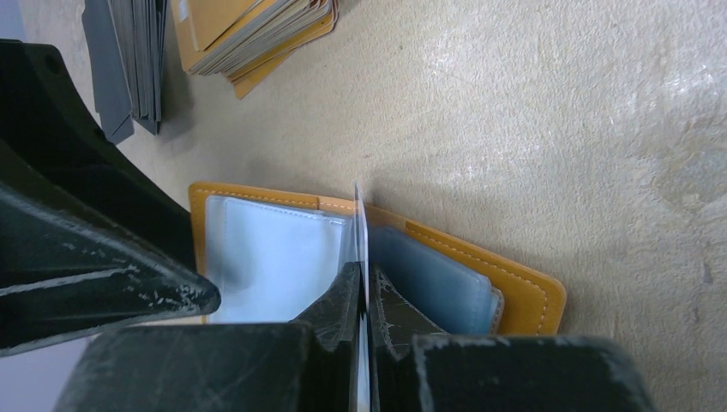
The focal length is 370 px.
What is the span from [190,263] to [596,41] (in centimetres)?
18.1

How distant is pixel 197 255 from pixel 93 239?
46mm

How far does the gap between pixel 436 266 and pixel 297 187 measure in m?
0.085

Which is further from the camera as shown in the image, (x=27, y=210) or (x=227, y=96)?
(x=227, y=96)

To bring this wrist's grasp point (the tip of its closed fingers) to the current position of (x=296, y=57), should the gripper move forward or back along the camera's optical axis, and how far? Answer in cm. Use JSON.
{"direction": "forward", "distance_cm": 1.9}

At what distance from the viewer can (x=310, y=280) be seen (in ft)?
0.520

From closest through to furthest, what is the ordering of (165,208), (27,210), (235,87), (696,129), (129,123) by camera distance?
(696,129)
(27,210)
(165,208)
(235,87)
(129,123)

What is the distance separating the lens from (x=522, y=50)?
0.106 metres

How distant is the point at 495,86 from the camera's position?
113 millimetres

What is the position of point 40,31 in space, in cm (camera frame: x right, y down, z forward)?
(-41.6, -22.7, 46.5)

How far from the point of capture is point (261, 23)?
144mm

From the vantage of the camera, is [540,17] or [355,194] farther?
[355,194]

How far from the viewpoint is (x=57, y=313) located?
139 millimetres

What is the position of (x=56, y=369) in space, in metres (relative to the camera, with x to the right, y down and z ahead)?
(-0.434, 0.219, 0.508)

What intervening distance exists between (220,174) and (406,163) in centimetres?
13.7

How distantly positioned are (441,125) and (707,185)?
71 mm

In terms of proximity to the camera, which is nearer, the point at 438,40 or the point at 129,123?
the point at 438,40

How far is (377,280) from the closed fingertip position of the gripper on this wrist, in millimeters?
29

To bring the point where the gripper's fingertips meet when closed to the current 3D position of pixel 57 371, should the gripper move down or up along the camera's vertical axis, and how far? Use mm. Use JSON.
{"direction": "down", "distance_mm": 195}

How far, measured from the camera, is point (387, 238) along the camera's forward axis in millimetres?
143

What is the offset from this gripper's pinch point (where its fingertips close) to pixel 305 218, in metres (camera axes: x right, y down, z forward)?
(-0.025, -0.023, 0.005)

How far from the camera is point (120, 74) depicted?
22.4cm

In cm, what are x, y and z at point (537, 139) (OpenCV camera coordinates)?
(4.8, -2.1, 10.7)

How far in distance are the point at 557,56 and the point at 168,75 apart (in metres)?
0.248

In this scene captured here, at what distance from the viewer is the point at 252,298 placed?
16.9cm

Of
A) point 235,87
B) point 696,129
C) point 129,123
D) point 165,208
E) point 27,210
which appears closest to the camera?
point 696,129

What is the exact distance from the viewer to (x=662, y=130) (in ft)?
0.291
